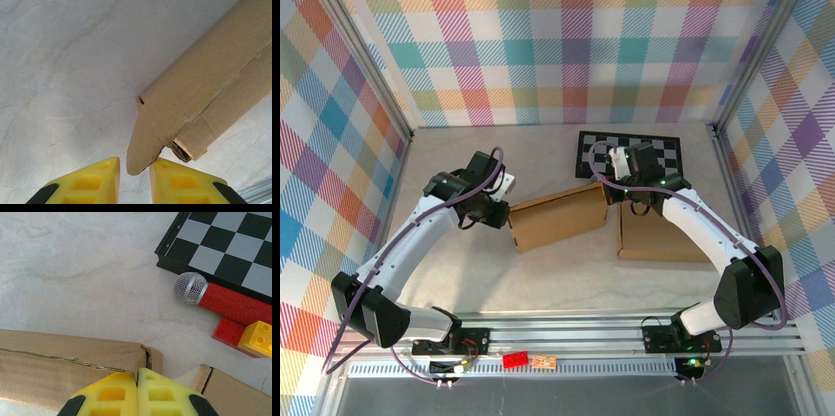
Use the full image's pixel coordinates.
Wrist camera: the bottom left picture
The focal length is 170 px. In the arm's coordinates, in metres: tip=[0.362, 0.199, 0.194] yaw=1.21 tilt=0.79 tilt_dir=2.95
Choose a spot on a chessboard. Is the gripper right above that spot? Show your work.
Chessboard: pixel (221, 241)
Going straight down, the gripper lands at: (156, 372)
Offset right in the image ~ 0.113 m
Offset up in the image ~ 0.189 m
Image right, in the arm's axes = (cos(yaw), sin(yaw)) = (cos(1.21), sin(1.21)) = (0.353, 0.936)
Image up, in the arm's axes = (-sin(yaw), cos(yaw)) = (-0.936, 0.353)
Move = offset right * image right + offset up * image up = 0.113 * (0.353, 0.936) + 0.189 * (-0.936, 0.353) = (-0.137, 0.172) m
Goal = tip + move = (0.362, 0.199) + (-0.137, 0.172) = (0.225, 0.371) m
Distance to move = sqrt((-0.137)**2 + 0.172**2) = 0.220 m
Lined up (within 0.02 m)? 0.220 >= 0.02, so no
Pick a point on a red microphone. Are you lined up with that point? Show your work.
Red microphone: pixel (221, 299)
Going straight down, the gripper lands at: (156, 372)
Offset right in the image ~ 0.098 m
Offset up in the image ~ 0.097 m
Image right, in the arm's axes = (cos(yaw), sin(yaw)) = (cos(1.21), sin(1.21)) = (0.353, 0.936)
Image up, in the arm's axes = (-sin(yaw), cos(yaw)) = (-0.936, 0.353)
Move = offset right * image right + offset up * image up = 0.098 * (0.353, 0.936) + 0.097 * (-0.936, 0.353) = (-0.056, 0.126) m
Goal = tip + move = (0.362, 0.199) + (-0.056, 0.126) = (0.306, 0.325) m
Distance to move = sqrt((-0.056)**2 + 0.126**2) = 0.138 m
Lined up (within 0.02 m)? 0.138 >= 0.02, so no
